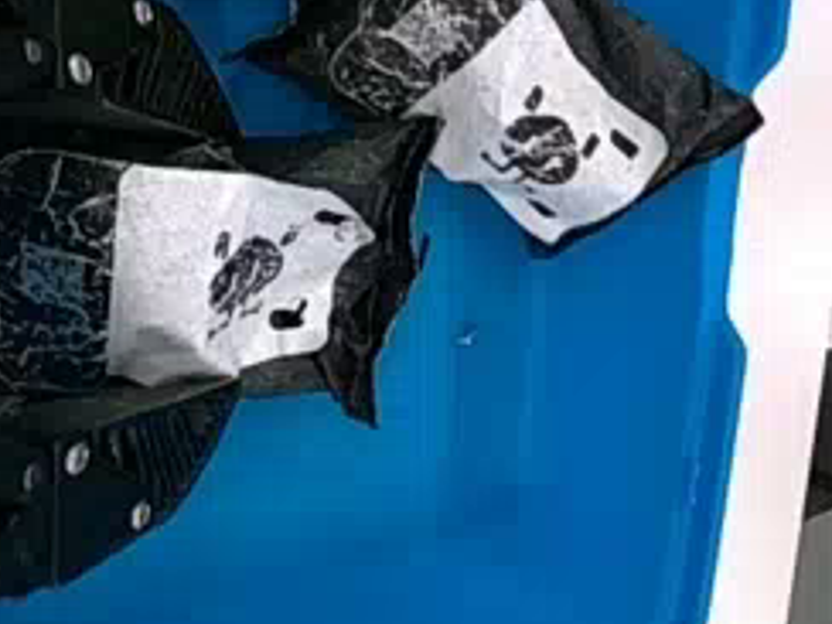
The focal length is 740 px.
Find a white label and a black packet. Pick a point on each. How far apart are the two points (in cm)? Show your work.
White label: pixel (240, 243), depth ~ 17.6 cm
Black packet: pixel (455, 25), depth ~ 18.4 cm
Gap across the image ~ 7.5 cm
Depth gap = 18.4 - 17.6 = 0.8 cm
Total distance = sqrt(gap across the image**2 + depth gap**2) = sqrt(7.5**2 + 0.8**2) = 7.5 cm
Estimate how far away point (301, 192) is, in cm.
18.2
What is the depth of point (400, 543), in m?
0.262
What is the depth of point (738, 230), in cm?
33.9
